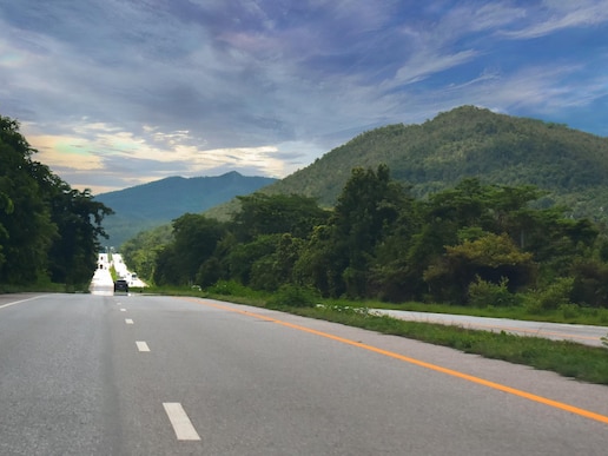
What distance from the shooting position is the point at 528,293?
4699 centimetres

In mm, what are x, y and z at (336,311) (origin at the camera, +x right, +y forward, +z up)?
(1128, 27330, -2910)

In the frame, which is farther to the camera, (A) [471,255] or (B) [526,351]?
(A) [471,255]

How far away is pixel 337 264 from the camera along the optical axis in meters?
78.2

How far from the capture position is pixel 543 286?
168 feet

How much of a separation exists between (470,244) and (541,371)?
45476mm

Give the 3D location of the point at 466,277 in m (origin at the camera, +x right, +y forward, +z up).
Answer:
(11.84, 57.42, -3.62)

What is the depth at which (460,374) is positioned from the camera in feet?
37.8

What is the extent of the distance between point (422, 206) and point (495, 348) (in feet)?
190

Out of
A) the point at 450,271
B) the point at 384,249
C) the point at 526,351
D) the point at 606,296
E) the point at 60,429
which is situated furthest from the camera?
the point at 384,249

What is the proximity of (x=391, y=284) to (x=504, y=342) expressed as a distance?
49447mm

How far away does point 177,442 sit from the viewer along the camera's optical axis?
6776 millimetres

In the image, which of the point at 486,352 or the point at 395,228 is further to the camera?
the point at 395,228

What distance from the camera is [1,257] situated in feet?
160

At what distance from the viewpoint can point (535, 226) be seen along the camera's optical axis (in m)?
65.3

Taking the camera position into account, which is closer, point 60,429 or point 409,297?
point 60,429

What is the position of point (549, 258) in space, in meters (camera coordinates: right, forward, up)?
(19.90, 63.65, -2.48)

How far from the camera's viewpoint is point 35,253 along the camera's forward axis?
63313 millimetres

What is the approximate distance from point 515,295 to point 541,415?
41425mm

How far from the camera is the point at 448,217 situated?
69.8 meters

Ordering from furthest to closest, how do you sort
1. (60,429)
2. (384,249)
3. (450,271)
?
1. (384,249)
2. (450,271)
3. (60,429)

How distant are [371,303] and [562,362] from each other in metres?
36.6

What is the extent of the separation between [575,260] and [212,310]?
31751 mm
